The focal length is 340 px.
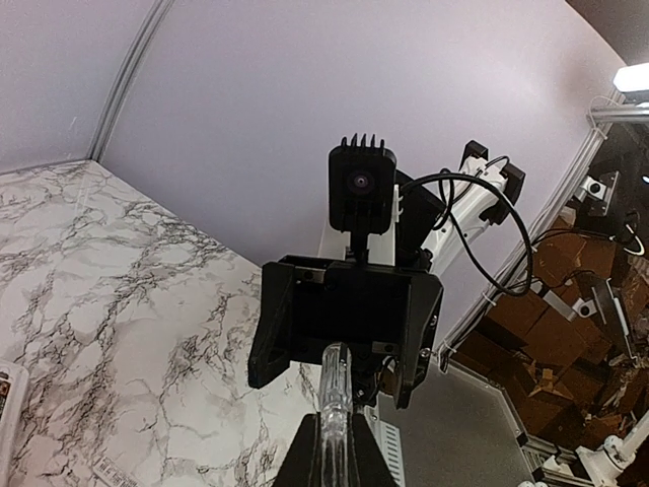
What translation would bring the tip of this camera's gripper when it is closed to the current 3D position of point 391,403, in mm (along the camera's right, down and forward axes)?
(104, 210, 452)

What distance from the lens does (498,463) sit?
1.720 feet

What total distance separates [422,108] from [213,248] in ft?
1.707

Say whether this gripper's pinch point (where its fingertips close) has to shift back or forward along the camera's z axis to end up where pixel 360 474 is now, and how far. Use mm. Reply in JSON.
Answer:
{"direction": "back", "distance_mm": 32}

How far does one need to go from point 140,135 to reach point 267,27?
0.388 m

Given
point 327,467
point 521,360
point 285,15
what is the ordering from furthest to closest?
point 521,360 > point 285,15 > point 327,467

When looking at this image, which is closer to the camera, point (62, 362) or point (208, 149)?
point (62, 362)

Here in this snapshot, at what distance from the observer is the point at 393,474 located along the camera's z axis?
39.7 centimetres

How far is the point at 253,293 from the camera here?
620 millimetres

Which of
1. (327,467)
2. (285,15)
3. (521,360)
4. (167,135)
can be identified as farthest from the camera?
(521,360)

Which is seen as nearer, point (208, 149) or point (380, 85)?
point (380, 85)

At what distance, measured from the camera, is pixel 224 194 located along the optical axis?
73.2cm

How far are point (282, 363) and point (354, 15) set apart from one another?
0.696 m

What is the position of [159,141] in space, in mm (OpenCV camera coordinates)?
(-401, -256, 707)

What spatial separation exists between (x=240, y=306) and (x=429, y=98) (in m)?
0.550

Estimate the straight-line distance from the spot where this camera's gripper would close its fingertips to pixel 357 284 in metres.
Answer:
0.122

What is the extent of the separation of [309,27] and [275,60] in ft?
0.335

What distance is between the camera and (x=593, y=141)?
0.617 m

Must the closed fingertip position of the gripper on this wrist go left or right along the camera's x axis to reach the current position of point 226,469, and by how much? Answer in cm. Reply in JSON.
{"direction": "left", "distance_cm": 10.8}

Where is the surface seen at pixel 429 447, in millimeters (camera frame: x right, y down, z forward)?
(162, 323, 482)

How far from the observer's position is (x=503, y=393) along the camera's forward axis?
2.740ft

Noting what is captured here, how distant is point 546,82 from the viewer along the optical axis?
0.604 meters

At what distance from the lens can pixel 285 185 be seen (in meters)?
0.718

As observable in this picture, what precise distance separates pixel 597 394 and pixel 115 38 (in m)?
3.787

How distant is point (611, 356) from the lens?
2.280 metres

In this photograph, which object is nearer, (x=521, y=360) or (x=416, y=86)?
(x=416, y=86)

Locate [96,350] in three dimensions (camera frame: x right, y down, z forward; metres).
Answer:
(-0.266, 0.113, 0.316)
